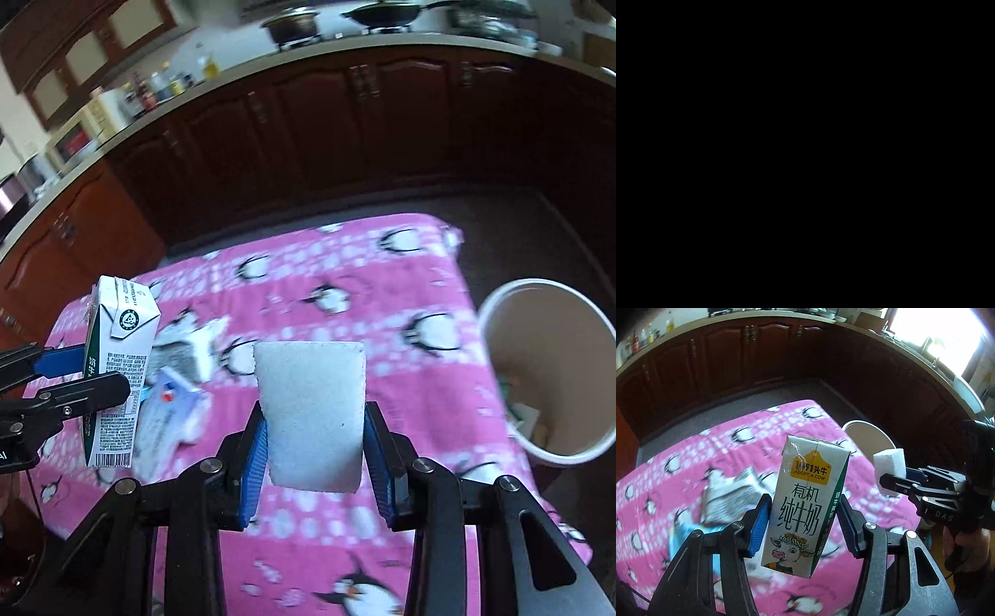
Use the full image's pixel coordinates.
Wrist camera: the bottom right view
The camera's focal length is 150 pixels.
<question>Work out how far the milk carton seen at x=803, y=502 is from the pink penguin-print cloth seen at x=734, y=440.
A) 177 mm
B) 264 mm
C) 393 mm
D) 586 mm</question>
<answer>B</answer>
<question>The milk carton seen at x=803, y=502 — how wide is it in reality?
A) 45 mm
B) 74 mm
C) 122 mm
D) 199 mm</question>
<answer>A</answer>
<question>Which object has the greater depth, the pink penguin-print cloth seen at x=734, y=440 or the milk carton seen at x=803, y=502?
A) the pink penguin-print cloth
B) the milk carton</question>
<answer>A</answer>
